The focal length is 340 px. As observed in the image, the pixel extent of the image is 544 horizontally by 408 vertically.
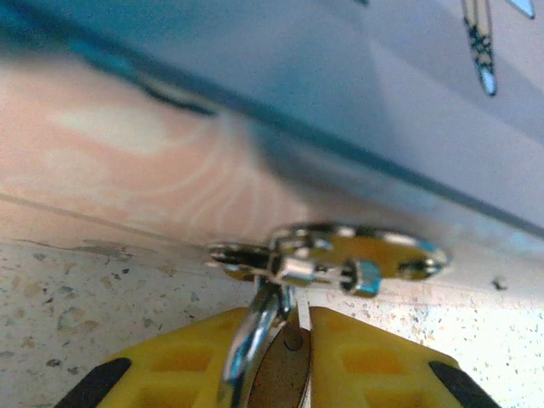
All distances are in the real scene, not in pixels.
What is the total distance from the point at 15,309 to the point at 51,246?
0.053ft

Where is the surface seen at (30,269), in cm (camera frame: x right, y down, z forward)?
(-6.0, 1.6, 8.2)

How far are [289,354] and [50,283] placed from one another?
6.2 cm

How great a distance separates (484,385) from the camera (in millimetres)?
159

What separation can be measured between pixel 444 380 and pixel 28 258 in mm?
95

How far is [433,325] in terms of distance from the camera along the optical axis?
0.151 m

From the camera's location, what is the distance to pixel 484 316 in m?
0.173

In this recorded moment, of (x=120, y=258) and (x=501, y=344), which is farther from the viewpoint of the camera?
(x=501, y=344)

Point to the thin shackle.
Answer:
(247, 341)

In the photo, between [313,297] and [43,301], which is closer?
[43,301]

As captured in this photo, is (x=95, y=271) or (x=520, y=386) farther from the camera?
(x=520, y=386)

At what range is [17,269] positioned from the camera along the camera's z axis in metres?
0.081

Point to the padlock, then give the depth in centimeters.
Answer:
(282, 380), 7.9 centimeters

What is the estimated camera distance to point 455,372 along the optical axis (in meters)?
0.060

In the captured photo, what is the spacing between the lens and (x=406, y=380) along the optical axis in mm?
58

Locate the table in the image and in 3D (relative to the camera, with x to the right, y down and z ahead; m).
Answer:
[50,298], at (-0.055, 0.024, 0.083)

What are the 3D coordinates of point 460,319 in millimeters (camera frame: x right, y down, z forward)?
(92, 56, 162)

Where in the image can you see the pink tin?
(127,169)

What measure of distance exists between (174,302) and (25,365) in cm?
3.6

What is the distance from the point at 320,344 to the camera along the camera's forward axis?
0.230 feet

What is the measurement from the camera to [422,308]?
0.492ft
